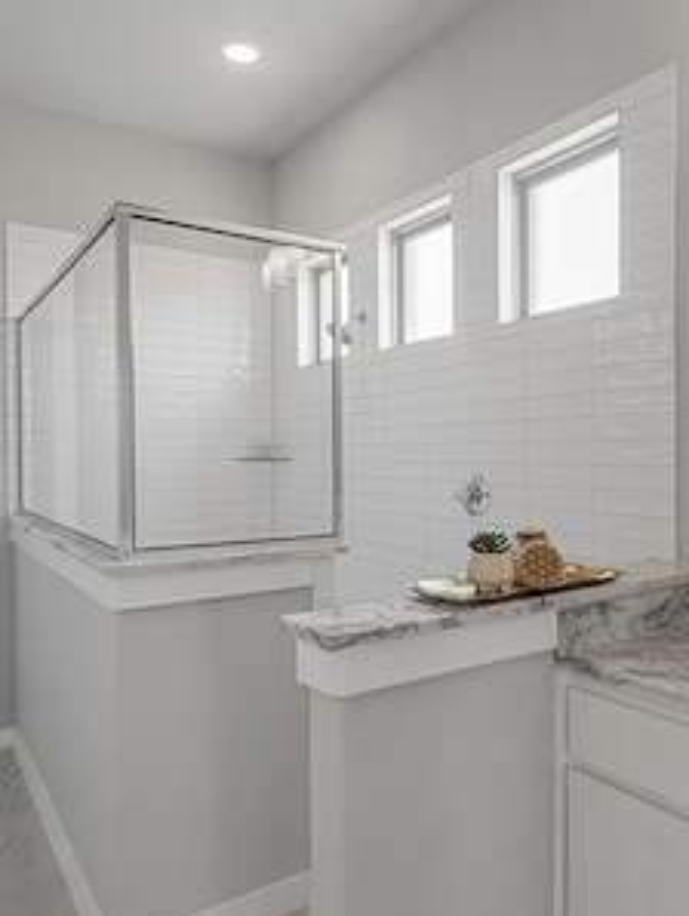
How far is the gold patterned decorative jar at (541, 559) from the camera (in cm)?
169.7
